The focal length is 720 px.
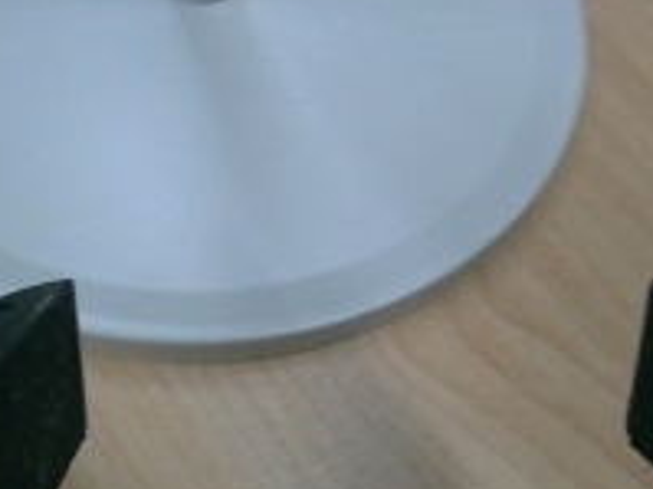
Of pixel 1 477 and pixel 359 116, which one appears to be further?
pixel 359 116

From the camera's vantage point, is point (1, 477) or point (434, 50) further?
point (434, 50)

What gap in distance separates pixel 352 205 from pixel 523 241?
1.79 inches

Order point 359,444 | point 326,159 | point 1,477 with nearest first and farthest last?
point 1,477
point 359,444
point 326,159

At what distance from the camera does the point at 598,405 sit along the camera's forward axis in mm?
163

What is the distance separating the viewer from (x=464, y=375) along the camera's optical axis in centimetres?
16.3

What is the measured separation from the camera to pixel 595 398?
0.537 feet

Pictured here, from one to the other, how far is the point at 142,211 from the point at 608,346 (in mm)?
114

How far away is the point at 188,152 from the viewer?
172mm

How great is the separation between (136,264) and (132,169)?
0.98 inches

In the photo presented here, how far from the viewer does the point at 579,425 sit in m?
0.161

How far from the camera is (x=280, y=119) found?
0.587 ft

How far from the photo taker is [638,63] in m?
0.214

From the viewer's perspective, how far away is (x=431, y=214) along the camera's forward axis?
0.172 meters

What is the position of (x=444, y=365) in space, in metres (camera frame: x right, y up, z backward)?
(0.027, -0.028, -0.164)

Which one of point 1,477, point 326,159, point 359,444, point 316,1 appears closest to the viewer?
point 1,477

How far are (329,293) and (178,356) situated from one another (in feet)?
0.118

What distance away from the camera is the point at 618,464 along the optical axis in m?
0.157

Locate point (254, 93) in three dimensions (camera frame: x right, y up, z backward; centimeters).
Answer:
(-1.8, 3.8, -18.2)

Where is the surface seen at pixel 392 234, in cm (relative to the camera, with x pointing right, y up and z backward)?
(1.5, 0.2, -16.8)

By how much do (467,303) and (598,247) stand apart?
0.039 m

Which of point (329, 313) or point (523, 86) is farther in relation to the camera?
point (523, 86)

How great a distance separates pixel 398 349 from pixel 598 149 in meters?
0.083
